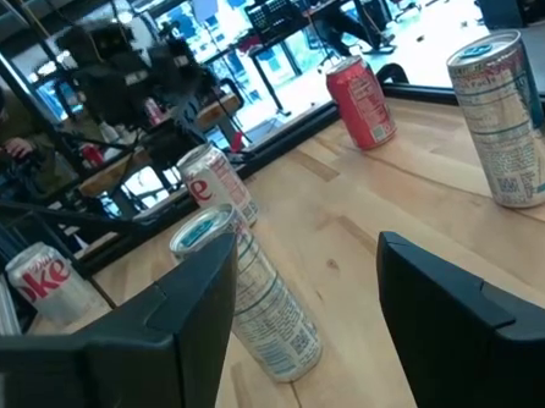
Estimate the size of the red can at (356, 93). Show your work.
Real size ≈ 12.6 cm
Edges: (341, 63), (381, 143)
Size in pixels = √((381 − 341)² + (143 − 63)²) = 89 px
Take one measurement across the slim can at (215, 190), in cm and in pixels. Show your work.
Real size ≈ 6.4 cm
Edges: (198, 202), (238, 176)
Size in pixels = √((238 − 198)² + (202 − 176)²) = 48 px
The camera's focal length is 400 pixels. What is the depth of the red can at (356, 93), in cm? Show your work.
Depth = focal length × real size ÷ size in pixels = 400 × 12.6 ÷ 89 = 56.6 cm
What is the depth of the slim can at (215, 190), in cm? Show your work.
Depth = focal length × real size ÷ size in pixels = 400 × 6.4 ÷ 48 = 53.3 cm
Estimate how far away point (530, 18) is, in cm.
301.1
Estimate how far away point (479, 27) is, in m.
3.168
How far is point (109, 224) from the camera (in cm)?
69.7
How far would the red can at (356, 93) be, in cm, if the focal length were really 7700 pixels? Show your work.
Depth = focal length × real size ÷ size in pixels = 7700 × 12.6 ÷ 89 = 1090.1 cm
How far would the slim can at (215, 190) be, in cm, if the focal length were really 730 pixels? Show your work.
Depth = focal length × real size ÷ size in pixels = 730 × 6.4 ÷ 48 = 97.3 cm
